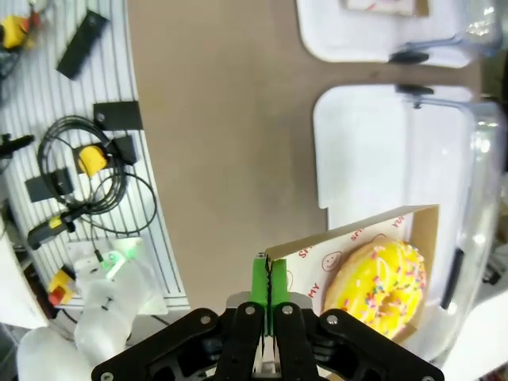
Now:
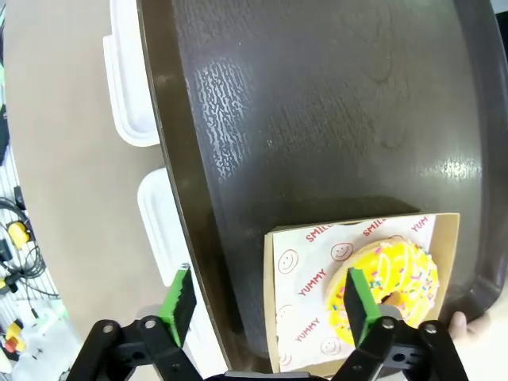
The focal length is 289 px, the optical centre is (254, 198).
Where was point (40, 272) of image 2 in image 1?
[112, 206]
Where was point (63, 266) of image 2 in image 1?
[183, 189]
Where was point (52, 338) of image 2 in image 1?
[123, 283]
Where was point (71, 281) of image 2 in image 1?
[190, 207]
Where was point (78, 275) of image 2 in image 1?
[201, 200]
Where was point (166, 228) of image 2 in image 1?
[331, 148]
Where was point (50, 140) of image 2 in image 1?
[196, 39]
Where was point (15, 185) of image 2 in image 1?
[93, 102]
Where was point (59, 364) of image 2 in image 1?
[131, 314]
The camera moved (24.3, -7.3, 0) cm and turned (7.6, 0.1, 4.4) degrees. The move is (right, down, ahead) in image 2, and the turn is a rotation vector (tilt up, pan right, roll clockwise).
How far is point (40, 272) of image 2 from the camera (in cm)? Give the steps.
Same point in image 1: (112, 206)
Lens distortion: too large to triangulate
Depth: about 58.9 cm
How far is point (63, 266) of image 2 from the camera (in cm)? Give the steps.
Same point in image 1: (183, 189)
Lens distortion: too large to triangulate
Depth: about 44.5 cm
